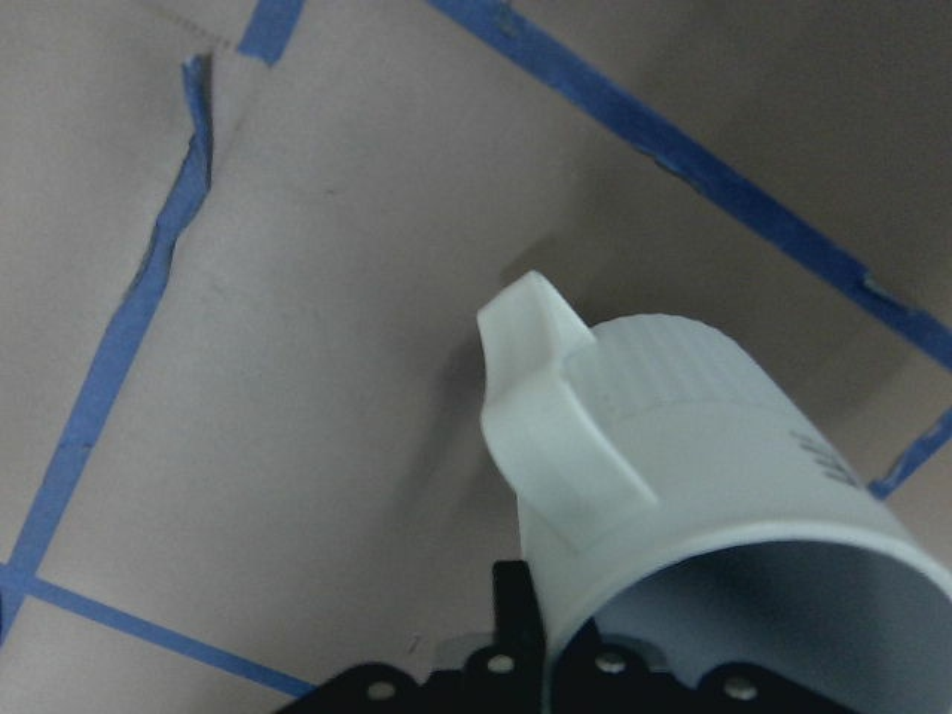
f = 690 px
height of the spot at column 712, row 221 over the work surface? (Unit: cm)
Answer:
About 0.0 centimeters
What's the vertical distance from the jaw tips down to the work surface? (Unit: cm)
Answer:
About 7.3 centimeters
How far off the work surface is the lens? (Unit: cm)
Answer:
About 19.0 centimeters
